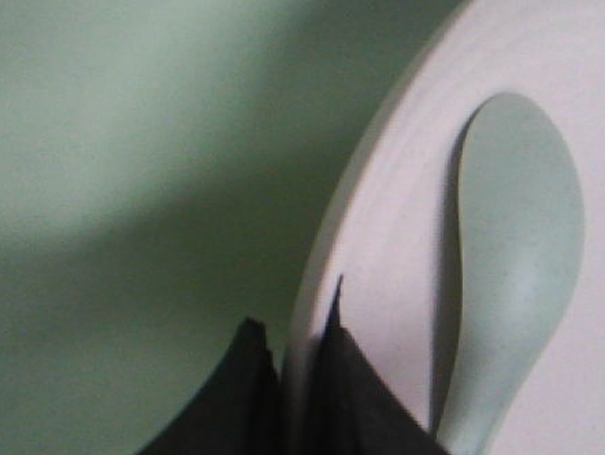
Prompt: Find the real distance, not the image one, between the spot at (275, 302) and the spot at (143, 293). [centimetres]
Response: Approximately 3.7 cm.

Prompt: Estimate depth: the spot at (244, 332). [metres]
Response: About 0.117 m from the camera.

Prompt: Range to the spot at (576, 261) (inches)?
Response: About 6.6 in.

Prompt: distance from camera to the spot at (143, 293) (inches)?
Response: 6.4 in from the camera.

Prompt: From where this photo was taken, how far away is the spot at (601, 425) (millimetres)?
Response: It's 197 mm away.

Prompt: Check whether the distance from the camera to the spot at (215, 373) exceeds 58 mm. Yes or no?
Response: Yes.

